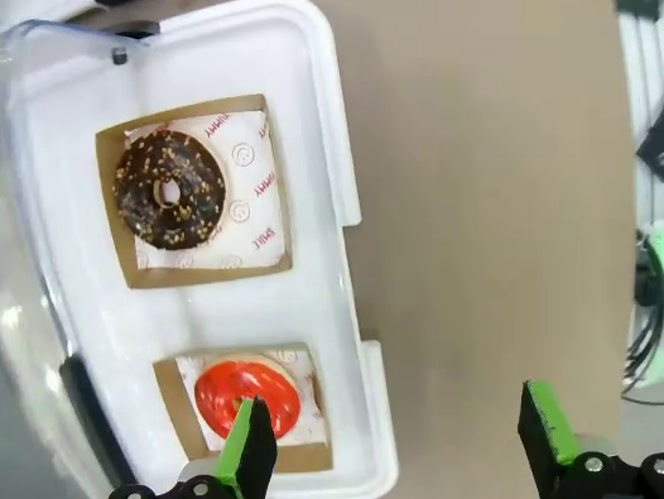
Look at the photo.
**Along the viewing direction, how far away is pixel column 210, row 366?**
371 mm

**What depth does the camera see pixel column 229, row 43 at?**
321 mm

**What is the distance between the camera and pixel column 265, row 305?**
378 mm

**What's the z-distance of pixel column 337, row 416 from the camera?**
405 mm

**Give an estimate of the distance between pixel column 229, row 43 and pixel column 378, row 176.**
155 mm

